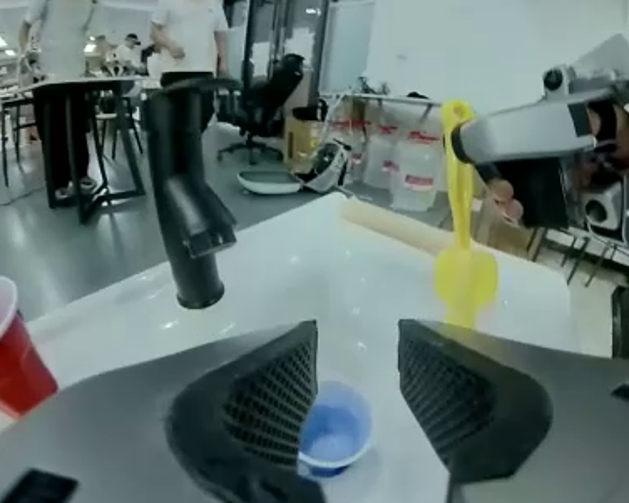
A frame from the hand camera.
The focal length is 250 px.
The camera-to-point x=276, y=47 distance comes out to 3.09 m.
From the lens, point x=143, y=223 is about 1.31 m away.
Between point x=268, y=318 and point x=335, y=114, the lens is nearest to point x=268, y=318.
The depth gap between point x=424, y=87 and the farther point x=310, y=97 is 1.19 m.
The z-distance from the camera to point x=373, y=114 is 2.14 m.
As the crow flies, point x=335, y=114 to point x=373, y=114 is 0.47 m.
